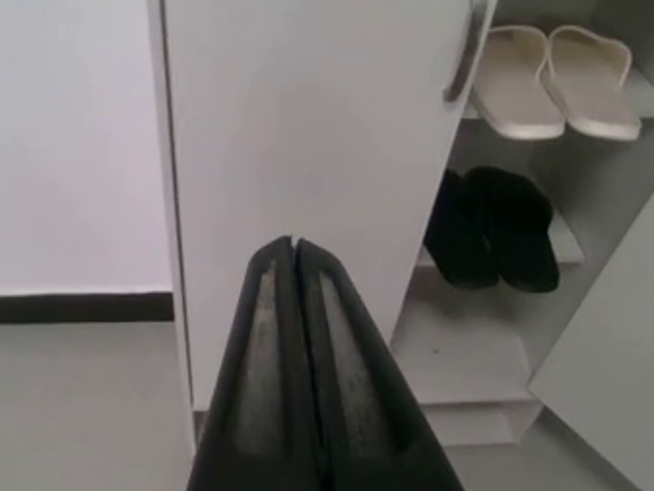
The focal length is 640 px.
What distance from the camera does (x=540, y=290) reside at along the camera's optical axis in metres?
0.865

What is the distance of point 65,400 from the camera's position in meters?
1.070

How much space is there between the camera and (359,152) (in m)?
0.630

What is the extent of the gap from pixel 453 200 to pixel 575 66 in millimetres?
240

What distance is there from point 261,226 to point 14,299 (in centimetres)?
68.6

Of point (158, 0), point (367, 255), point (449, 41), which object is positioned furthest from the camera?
point (367, 255)

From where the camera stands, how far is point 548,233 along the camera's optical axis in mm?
929

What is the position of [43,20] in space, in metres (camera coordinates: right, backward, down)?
(-0.363, -0.791, -0.289)

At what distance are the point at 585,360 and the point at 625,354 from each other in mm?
66

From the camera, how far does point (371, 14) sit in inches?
20.94

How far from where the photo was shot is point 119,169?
3.161ft

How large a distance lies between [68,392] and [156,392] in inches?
6.20

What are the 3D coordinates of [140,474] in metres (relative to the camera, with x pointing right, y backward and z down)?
(-0.310, -1.007, 0.381)

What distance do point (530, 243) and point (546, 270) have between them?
0.046 metres

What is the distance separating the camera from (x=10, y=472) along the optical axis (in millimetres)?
971

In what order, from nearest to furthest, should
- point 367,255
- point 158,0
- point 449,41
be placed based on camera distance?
point 158,0 → point 449,41 → point 367,255

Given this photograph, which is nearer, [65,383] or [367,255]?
[367,255]

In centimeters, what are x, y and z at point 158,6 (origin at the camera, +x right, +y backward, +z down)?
(-12.9, -48.1, -18.1)

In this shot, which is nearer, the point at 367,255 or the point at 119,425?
the point at 367,255

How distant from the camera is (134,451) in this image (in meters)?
1.031

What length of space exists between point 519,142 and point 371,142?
1.617 ft

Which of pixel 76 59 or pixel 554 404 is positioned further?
pixel 554 404

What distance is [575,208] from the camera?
95.0 cm
